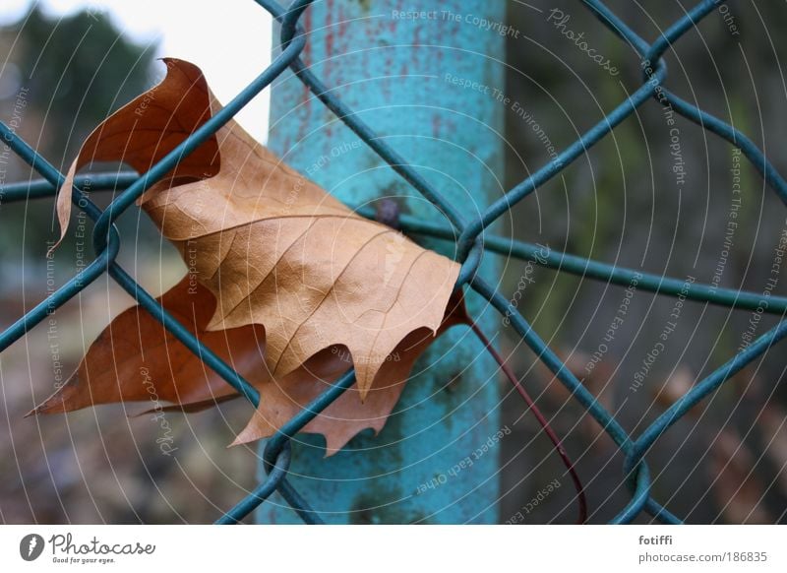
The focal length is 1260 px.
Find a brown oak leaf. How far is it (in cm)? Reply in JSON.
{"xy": [259, 278], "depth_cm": 23.2}
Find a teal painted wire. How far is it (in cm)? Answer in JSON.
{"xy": [567, 380], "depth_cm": 24.7}
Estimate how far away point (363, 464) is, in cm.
24.7
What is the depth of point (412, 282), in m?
0.231
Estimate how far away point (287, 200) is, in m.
0.239
